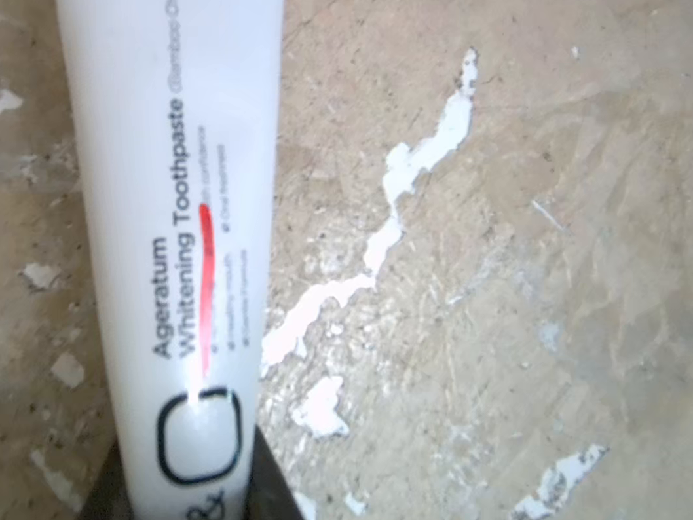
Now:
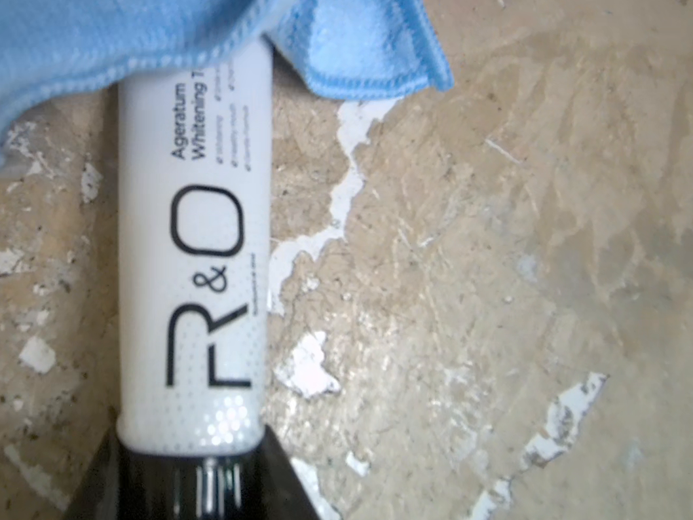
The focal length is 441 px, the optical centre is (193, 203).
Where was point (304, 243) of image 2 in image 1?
[334, 289]
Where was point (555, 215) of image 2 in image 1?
[587, 286]
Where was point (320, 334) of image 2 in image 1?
[337, 379]
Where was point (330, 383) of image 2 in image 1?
[340, 426]
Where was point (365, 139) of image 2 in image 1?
[410, 189]
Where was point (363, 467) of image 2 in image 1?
[360, 508]
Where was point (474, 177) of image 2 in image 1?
[513, 239]
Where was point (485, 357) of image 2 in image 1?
[492, 418]
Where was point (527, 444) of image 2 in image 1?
[517, 503]
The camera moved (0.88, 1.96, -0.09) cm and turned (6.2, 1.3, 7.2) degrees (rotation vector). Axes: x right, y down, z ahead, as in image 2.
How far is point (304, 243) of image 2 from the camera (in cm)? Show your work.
In image 1: (334, 289)
Lens distortion: small
Corrected for the turn = (334, 289) rotated by (-6.2, -1.3, -7.2) degrees = (339, 321)
Shift in y = 321 − 243 = 78 px
Pixels from centre = 321 − 203 = 118 px
Depth = (focal length × move down − pixels from centre × move ahead) ÷ shift = (441 × 1.96 − 118 × (-0.09)) ÷ 78 = (864.36 − (-10.62)) ÷ 78 = 874.98 ÷ 78 = 11.2 cm
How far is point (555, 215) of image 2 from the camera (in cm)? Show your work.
In image 1: (587, 286)
Lens distortion: small
Corrected for the turn = (587, 286) rotated by (-6.2, -1.3, -7.2) degrees = (587, 284)
Shift in y = 284 − 215 = 69 px
Pixels from centre = 284 − 203 = 81 px
Depth = (focal length × move down − pixels from centre × move ahead) ÷ shift = (441 × 1.96 − 81 × (-0.09)) ÷ 69 = (864.36 − (-7.29)) ÷ 69 = 871.65 ÷ 69 = 12.6 cm
